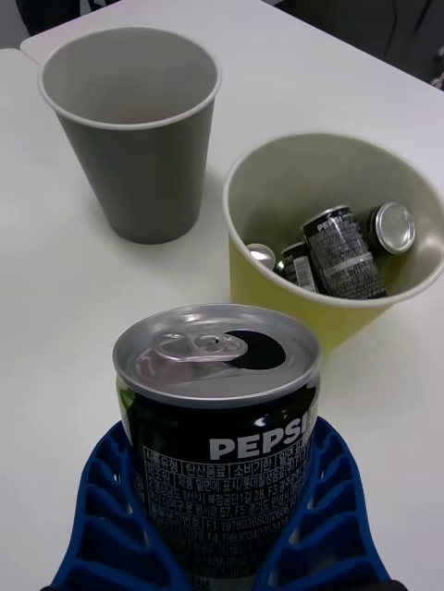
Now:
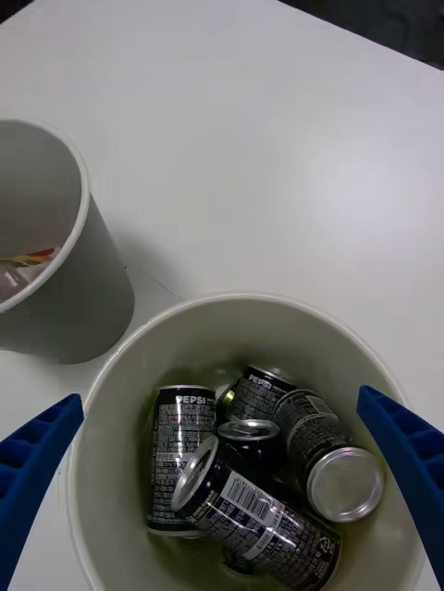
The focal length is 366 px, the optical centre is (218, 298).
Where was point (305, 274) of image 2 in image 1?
hidden
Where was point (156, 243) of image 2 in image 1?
[218, 170]
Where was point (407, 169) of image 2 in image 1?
[416, 147]
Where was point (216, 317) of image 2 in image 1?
[308, 152]
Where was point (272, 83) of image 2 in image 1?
[312, 78]
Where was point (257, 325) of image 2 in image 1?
[332, 167]
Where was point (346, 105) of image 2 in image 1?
[369, 100]
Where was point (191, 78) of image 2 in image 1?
[248, 65]
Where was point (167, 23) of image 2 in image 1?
[229, 26]
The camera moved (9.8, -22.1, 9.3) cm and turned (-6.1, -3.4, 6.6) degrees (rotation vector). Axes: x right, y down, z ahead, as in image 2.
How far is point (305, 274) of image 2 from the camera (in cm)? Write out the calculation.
Match in image 1: hidden, so can't triangulate
Depth ≈ 50.2 cm
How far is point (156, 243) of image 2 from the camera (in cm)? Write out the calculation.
Match in image 1: (218, 170)
Lens distortion: small
Corrected for the turn = (218, 170) rotated by (6.1, 3.4, -6.6) degrees = (222, 124)
Parallax in y = 124 − 243 = -119 px
Pixels from centre = 124 − 298 = -174 px
Depth = (focal length × move down − pixels from centre × move ahead) / parallax = (366 × (-22.1) − (-174) × 9.3) / (-119) = (-8088.6 − (-1618.2)) / (-119) = -6470.4 / (-119) = 54.4 cm
